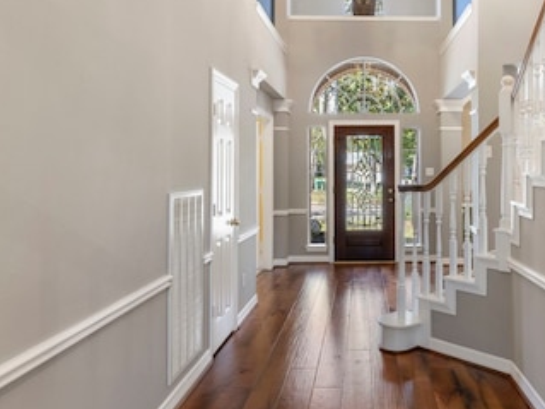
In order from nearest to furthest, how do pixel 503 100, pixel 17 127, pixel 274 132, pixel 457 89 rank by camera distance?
pixel 17 127 → pixel 503 100 → pixel 457 89 → pixel 274 132

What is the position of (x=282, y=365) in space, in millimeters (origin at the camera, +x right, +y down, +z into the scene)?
(92, 1035, 3546)

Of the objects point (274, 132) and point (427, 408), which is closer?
point (427, 408)

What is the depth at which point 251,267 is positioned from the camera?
510cm

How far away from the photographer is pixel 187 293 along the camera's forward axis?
3197mm

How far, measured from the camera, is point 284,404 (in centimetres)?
296

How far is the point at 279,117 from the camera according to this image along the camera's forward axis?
283 inches

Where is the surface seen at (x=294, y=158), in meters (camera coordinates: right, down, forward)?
(0.34, -0.65, 7.33)

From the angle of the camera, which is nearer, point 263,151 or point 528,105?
point 528,105

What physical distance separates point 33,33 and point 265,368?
2487 millimetres

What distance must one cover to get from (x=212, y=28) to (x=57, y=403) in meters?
2.46

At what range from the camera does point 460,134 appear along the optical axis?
6.85 m

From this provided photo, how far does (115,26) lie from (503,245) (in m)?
2.38

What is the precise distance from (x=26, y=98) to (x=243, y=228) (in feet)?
10.5

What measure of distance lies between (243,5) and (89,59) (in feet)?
8.66

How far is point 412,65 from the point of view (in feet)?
22.8

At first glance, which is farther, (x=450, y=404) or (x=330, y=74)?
(x=330, y=74)

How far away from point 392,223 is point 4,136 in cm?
627

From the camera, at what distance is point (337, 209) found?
741cm

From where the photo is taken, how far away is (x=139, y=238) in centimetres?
253

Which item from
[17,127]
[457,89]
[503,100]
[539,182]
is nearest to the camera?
[17,127]

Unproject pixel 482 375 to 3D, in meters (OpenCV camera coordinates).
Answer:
(1.29, 1.04, 3.11)

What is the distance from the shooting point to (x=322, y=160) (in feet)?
24.3
